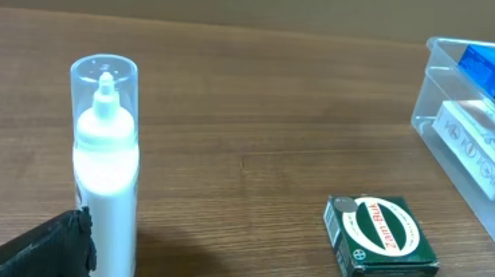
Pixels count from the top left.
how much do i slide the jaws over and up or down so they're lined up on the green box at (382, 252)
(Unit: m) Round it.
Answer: right 0.05 metres; down 0.16 metres
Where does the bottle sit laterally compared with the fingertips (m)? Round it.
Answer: left 0.09 metres
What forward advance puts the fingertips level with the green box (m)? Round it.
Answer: 0.14 metres
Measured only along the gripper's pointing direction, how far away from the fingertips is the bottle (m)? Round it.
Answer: 0.09 metres
